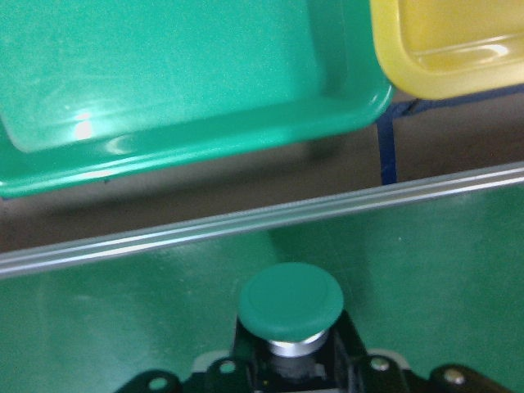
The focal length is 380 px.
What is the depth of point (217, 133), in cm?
21.7
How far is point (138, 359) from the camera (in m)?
0.202
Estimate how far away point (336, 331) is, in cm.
13.9
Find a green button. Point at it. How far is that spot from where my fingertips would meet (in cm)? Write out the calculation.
Where the fingertips would meet: pixel (292, 336), depth: about 16.0 cm
Green button: pixel (291, 302), depth: about 14.0 cm
Forward = object depth - fingertip depth = 14.0 - 16.0 = -2.0 cm
Right of the fingertips: about -0.2 cm
Down from the fingertips: about -2.0 cm
Total distance = sqrt(forward^2 + right^2 + down^2) = sqrt((-2.0)^2 + (-0.2)^2 + (-2.0)^2) = 2.8 cm
